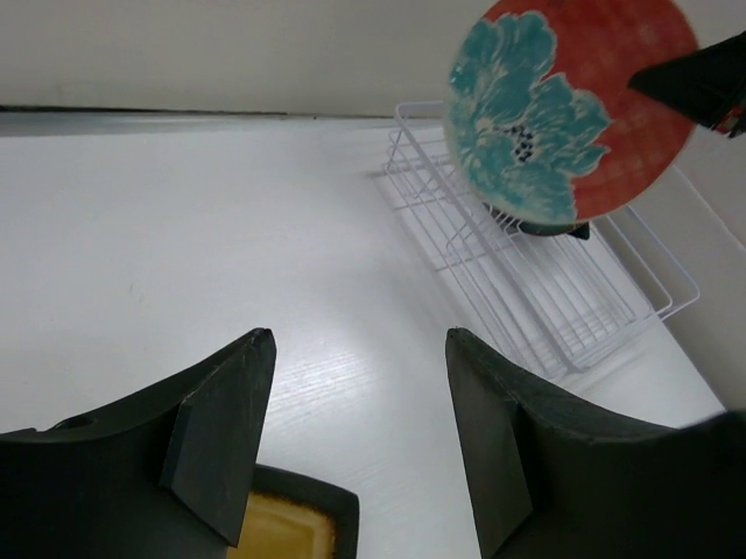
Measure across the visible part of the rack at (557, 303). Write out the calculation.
Actual size ≈ 46.0 cm
Edge pixels: (390, 183), (645, 324)
Size in the image = √((645 − 390)² + (324 − 183)²) = 291 px
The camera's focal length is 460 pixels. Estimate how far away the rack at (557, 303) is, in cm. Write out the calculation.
Distance = focal length × actual size ÷ size in the image = 460 × 46.0 ÷ 291 = 72.7 cm
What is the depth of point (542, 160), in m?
0.433
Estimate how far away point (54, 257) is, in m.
0.447
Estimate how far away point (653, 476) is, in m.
0.044
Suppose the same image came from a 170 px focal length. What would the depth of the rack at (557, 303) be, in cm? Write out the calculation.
Distance = focal length × actual size ÷ size in the image = 170 × 46.0 ÷ 291 = 26.9 cm
